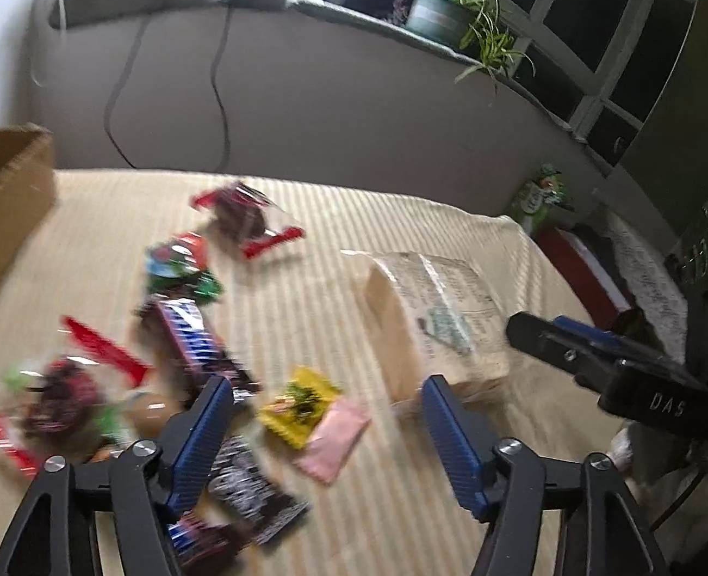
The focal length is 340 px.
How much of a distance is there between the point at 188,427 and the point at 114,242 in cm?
18.0

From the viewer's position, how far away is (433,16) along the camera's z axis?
0.49 metres

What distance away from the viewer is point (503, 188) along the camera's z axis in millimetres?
824

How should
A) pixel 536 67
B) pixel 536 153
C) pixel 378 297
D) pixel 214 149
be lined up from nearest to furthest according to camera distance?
1. pixel 378 297
2. pixel 214 149
3. pixel 536 153
4. pixel 536 67

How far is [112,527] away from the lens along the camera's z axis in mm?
88

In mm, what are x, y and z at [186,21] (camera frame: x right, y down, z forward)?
(-248, -415, 345)

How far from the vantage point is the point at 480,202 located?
844mm

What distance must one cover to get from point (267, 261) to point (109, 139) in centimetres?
47.6

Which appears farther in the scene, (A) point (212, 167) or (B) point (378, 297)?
(A) point (212, 167)

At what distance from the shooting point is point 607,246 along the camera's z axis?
951mm

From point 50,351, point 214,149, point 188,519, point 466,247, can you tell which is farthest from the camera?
point 214,149

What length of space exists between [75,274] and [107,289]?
0.099 feet

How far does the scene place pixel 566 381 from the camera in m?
0.27

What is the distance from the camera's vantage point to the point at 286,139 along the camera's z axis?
57.7 cm

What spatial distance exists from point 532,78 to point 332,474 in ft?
6.17

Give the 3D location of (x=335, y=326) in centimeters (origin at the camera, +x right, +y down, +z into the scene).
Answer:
(-1.2, 2.5, 21.8)

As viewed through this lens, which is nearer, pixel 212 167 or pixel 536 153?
pixel 212 167

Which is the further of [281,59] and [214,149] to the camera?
[214,149]

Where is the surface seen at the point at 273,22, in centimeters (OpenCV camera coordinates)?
(-11.8, -42.3, 39.8)

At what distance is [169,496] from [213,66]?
22.65 inches

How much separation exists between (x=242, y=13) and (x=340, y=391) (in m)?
0.54

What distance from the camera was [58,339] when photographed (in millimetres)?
132

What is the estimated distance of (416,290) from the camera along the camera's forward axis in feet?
0.71
